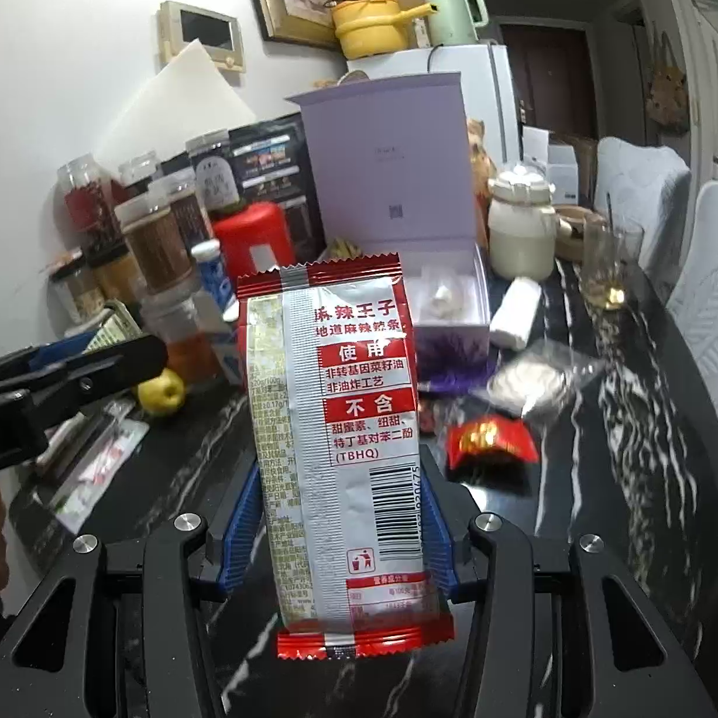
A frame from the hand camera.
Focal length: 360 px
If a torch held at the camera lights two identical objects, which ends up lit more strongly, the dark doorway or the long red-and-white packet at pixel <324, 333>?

the long red-and-white packet

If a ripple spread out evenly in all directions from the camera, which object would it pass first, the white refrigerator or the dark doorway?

the white refrigerator

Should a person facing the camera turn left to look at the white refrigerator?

yes

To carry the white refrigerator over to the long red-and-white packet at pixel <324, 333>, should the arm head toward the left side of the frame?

yes

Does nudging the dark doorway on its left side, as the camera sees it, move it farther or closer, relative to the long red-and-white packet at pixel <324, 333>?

farther

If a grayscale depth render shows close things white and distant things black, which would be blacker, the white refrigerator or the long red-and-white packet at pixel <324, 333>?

the white refrigerator

